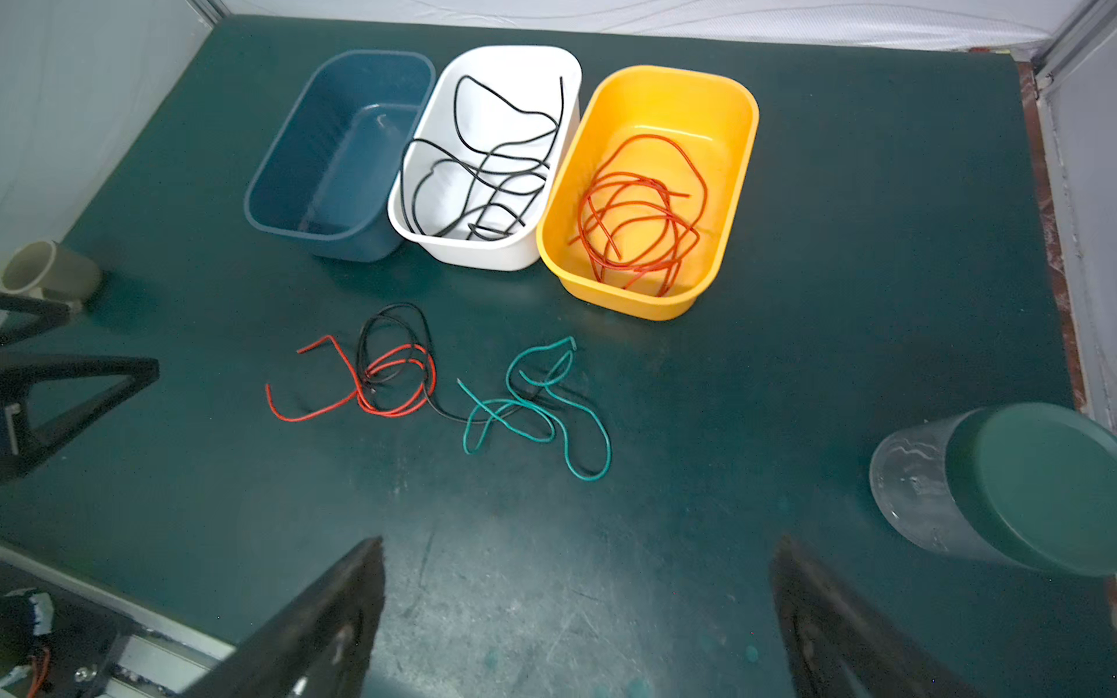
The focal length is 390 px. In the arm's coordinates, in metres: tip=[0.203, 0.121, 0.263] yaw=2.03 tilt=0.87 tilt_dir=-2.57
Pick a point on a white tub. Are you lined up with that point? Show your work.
White tub: pixel (483, 256)
Spot straight below the gripper: (615, 525)
Offset right in the image ≈ -0.117 m
Offset up in the image ≈ 0.226 m
Image right, in the arm's axes = (cos(yaw), sin(yaw)) = (cos(2.03), sin(2.03)) = (-0.443, 0.896)
Image up, in the arm's axes = (-sin(yaw), cos(yaw)) = (-0.896, -0.443)
Move = offset right × image right + offset up × image up = -0.117 × (-0.443, 0.896) + 0.226 × (-0.896, -0.443) = (-0.151, -0.205) m
Goal = tip + move = (0.203, 0.121) + (-0.151, -0.205) = (0.052, -0.084) m
Length of the move = √((-0.151)² + (-0.205)²) = 0.255 m
Lined up (within 0.02 m)? 0.255 ≥ 0.02, so no
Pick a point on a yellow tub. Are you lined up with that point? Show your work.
Yellow tub: pixel (629, 303)
Spot straight below the gripper: (615, 525)
Offset right in the image ≈ 0.021 m
Offset up in the image ≈ 0.168 m
Image right, in the arm's axes = (cos(yaw), sin(yaw)) = (cos(2.03), sin(2.03)) = (-0.443, 0.896)
Image up, in the arm's axes = (-sin(yaw), cos(yaw)) = (-0.896, -0.443)
Move = offset right × image right + offset up × image up = 0.021 × (-0.443, 0.896) + 0.168 × (-0.896, -0.443) = (-0.160, -0.056) m
Goal = tip + move = (0.203, 0.121) + (-0.160, -0.056) = (0.043, 0.065) m
Length of the move = √((-0.160)² + (-0.056)²) = 0.170 m
Lined up (within 0.02 m)? 0.170 ≥ 0.02, so no
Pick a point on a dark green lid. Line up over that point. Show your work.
Dark green lid: pixel (1027, 483)
Spot straight below the gripper: (615, 525)
Offset right in the image ≈ 0.219 m
Offset up in the image ≈ 0.021 m
Image right, in the arm's axes = (cos(yaw), sin(yaw)) = (cos(2.03), sin(2.03)) = (-0.443, 0.896)
Image up, in the arm's axes = (-sin(yaw), cos(yaw)) = (-0.896, -0.443)
Move = offset right × image right + offset up × image up = 0.219 × (-0.443, 0.896) + 0.021 × (-0.896, -0.443) = (-0.116, 0.187) m
Goal = tip + move = (0.203, 0.121) + (-0.116, 0.187) = (0.087, 0.308) m
Length of the move = √((-0.116)² + 0.187²) = 0.220 m
Already lined up (within 0.02 m)? 0.220 ≥ 0.02, so no
